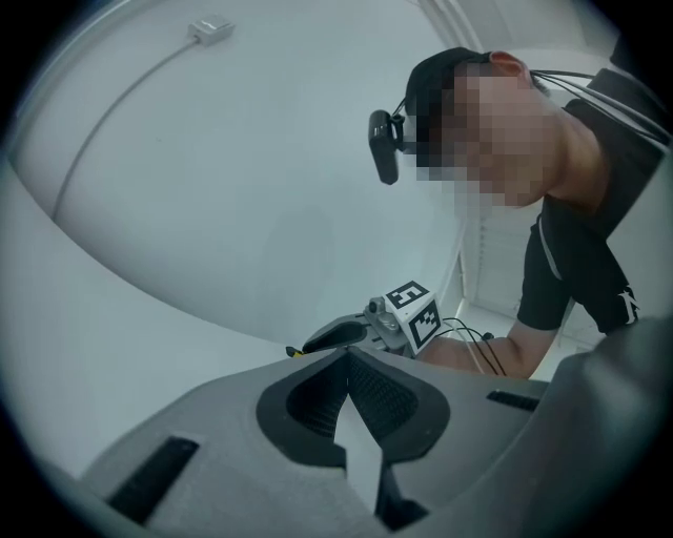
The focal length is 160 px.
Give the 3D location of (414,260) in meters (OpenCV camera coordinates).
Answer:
(0.421, -0.046, 0.832)

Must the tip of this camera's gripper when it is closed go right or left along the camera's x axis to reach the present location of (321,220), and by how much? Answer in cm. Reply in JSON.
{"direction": "left", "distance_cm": 5.9}

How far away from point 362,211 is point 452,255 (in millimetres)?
1384

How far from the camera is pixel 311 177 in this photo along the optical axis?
0.388 metres

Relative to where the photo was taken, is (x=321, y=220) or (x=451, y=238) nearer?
(x=321, y=220)

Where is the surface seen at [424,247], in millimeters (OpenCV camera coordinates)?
(509, -125, 877)

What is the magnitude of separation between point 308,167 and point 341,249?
10.27 inches

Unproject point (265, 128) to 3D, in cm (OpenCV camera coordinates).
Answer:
(-18.1, -34.5, 29.4)

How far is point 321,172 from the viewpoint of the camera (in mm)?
396

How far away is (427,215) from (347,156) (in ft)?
2.028

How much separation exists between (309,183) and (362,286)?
0.409 m

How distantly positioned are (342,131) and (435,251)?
3.243 feet

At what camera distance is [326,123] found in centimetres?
35.0

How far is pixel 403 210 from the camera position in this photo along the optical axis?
0.643 metres

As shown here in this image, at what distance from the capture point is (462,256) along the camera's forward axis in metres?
2.524

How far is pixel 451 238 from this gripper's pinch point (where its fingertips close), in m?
1.595

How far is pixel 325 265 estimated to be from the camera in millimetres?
499

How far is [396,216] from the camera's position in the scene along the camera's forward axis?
0.627m

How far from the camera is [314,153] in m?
0.370

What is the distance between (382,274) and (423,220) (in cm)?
41.3

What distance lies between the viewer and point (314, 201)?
0.415 metres
